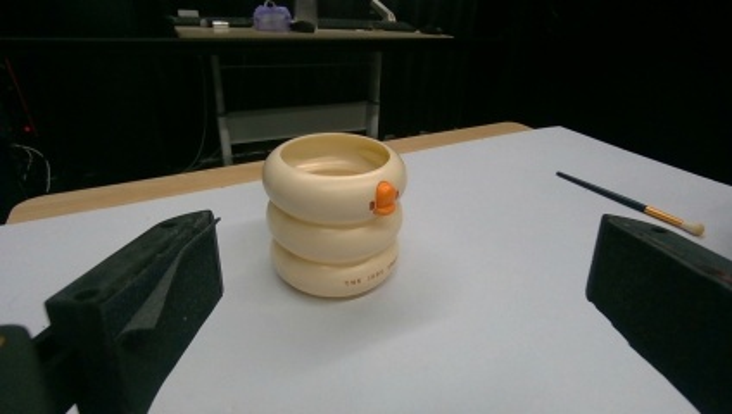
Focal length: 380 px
> Between the pot at (335,214) and the brush at (631,204), which is nearer the lens?
The pot
> need width of the pot at (335,214)
In centimetres, please.
9.6 cm
> Can you estimate how far the brush at (631,204) is from the pot at (335,214) in centimetres?
37.2 cm
